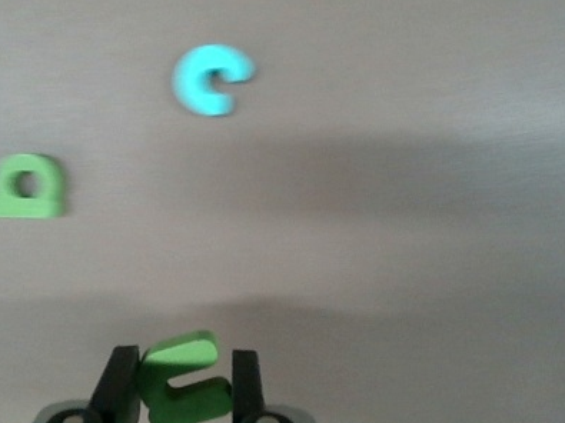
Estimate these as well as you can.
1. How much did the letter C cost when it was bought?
I can't tell its price from the photo.
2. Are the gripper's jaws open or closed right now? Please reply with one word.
Open
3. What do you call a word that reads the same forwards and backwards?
A palindrome
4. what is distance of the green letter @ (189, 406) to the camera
Approximately 157mm
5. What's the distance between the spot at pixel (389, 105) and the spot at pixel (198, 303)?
Approximately 104mm
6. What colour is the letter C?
Light blue
